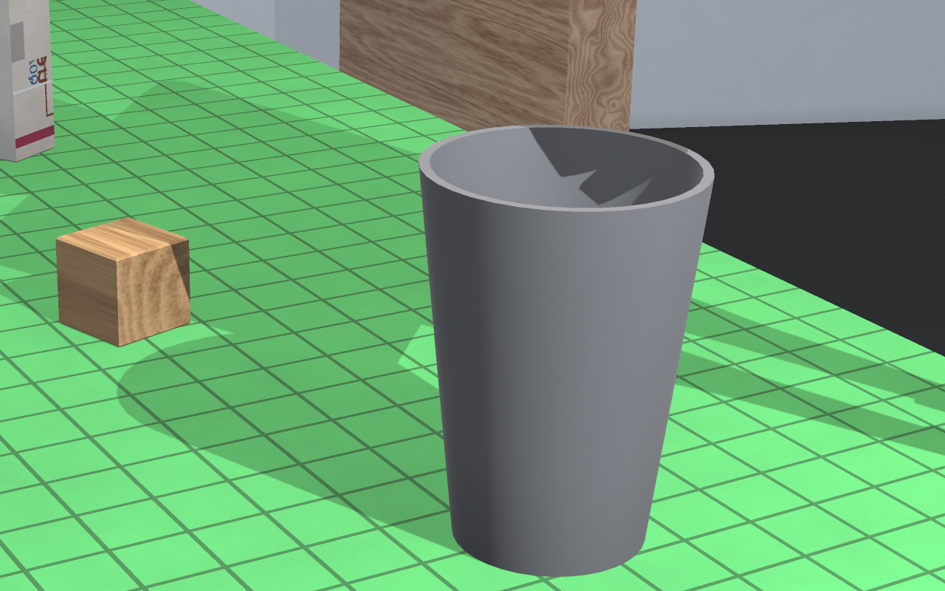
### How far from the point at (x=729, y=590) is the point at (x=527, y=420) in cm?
7.7

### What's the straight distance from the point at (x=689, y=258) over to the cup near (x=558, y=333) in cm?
4.3

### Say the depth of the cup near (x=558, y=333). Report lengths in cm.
54.7

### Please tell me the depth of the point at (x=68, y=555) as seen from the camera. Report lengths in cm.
58.5

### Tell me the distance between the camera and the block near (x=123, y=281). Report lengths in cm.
72.4

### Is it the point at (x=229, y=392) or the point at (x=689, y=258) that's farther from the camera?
point at (x=229, y=392)

